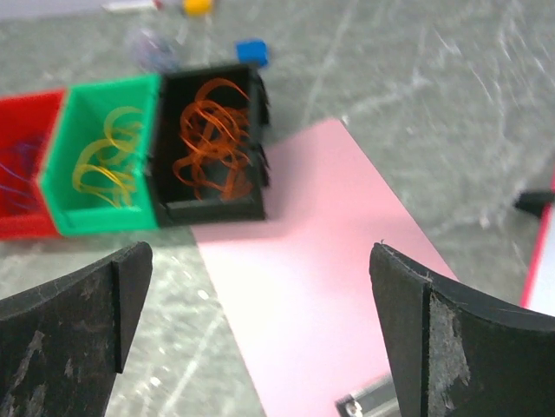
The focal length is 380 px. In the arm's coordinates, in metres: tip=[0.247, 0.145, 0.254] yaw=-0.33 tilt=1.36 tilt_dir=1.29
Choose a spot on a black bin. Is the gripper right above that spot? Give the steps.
Black bin: pixel (181, 208)
Going straight down, the gripper lands at: (316, 343)
Offset right in the image ~ -0.131 m
Offset up in the image ~ 0.130 m
Image right, in the arm's axes = (cos(yaw), sin(yaw)) = (cos(-0.33), sin(-0.33)) = (0.946, -0.324)
Image up, in the arm's axes = (-sin(yaw), cos(yaw)) = (0.324, 0.946)
Move = offset right * image right + offset up * image up = -0.131 * (0.946, -0.324) + 0.130 * (0.324, 0.946) = (-0.082, 0.165) m
Target = tip + move = (0.247, 0.145) + (-0.082, 0.165) = (0.165, 0.310) m
Length of the move = sqrt((-0.082)**2 + 0.165**2) = 0.184 m
Lined up (within 0.02 m)? 0.184 >= 0.02, so no
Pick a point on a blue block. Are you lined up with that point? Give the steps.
Blue block: pixel (252, 47)
Going straight down, the gripper lands at: (316, 343)
Offset right in the image ~ -0.066 m
Offset up in the image ~ 0.385 m
Image right, in the arm's axes = (cos(yaw), sin(yaw)) = (cos(-0.33), sin(-0.33)) = (0.946, -0.324)
Image up, in the arm's axes = (-sin(yaw), cos(yaw)) = (0.324, 0.946)
Move = offset right * image right + offset up * image up = -0.066 * (0.946, -0.324) + 0.385 * (0.324, 0.946) = (0.062, 0.386) m
Target = tip + move = (0.247, 0.145) + (0.062, 0.386) = (0.309, 0.531) m
Length of the move = sqrt(0.062**2 + 0.386**2) = 0.391 m
Lined up (within 0.02 m)? 0.391 >= 0.02, so no
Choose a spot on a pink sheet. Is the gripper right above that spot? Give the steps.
Pink sheet: pixel (286, 262)
Going straight down, the gripper lands at: (316, 343)
Offset right in the image ~ -0.027 m
Offset up in the image ~ 0.081 m
Image right, in the arm's axes = (cos(yaw), sin(yaw)) = (cos(-0.33), sin(-0.33)) = (0.946, -0.324)
Image up, in the arm's axes = (-sin(yaw), cos(yaw)) = (0.324, 0.946)
Move = offset right * image right + offset up * image up = -0.027 * (0.946, -0.324) + 0.081 * (0.324, 0.946) = (0.001, 0.085) m
Target = tip + move = (0.247, 0.145) + (0.001, 0.085) = (0.248, 0.230) m
Length of the move = sqrt(0.001**2 + 0.085**2) = 0.085 m
Lined up (within 0.02 m)? 0.085 >= 0.02, so no
